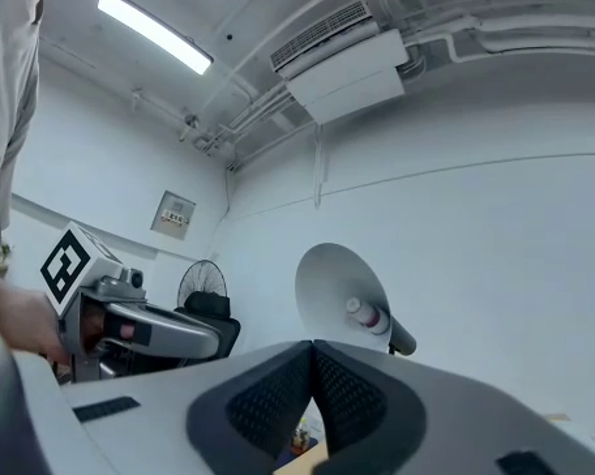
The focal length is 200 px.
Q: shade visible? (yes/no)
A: yes
